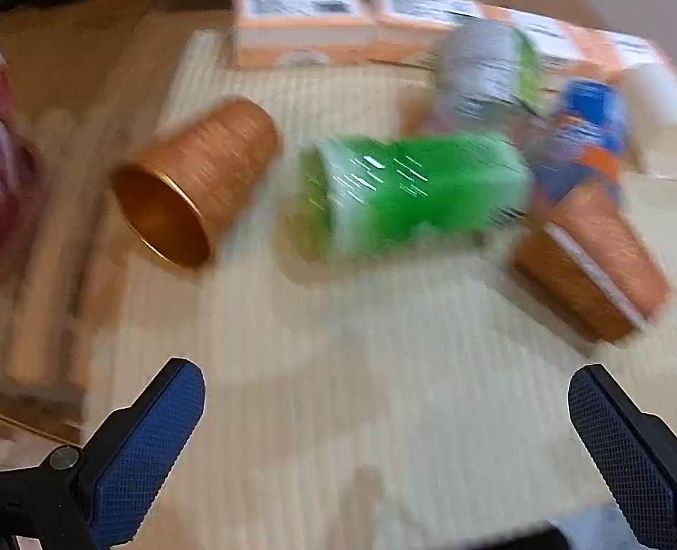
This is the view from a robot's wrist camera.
sensor-to-spot at <174, 496> distance (inches): 7.5
sensor-to-spot at <99, 309> distance (inches): 9.6
sensor-to-spot at <249, 487> distance (inches): 7.7
sensor-to-spot at <489, 231> distance (inches): 11.1
